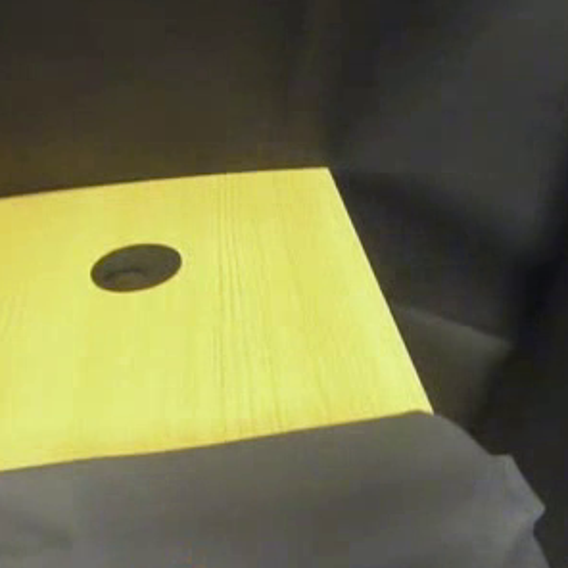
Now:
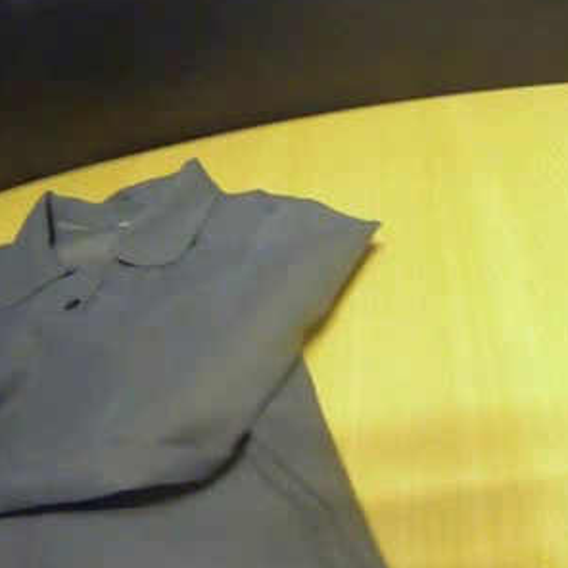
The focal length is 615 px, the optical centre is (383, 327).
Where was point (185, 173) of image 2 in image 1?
out of view
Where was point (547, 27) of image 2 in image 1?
[83, 103]
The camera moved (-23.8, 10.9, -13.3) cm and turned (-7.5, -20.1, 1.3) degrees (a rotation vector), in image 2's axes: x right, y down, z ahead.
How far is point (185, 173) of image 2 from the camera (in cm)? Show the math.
In image 1: out of view, so can't triangulate
Estimated depth: about 50.5 cm
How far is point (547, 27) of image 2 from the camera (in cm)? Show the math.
In image 1: (83, 103)
Lens distortion: too large to triangulate
Estimated depth: about 52.0 cm
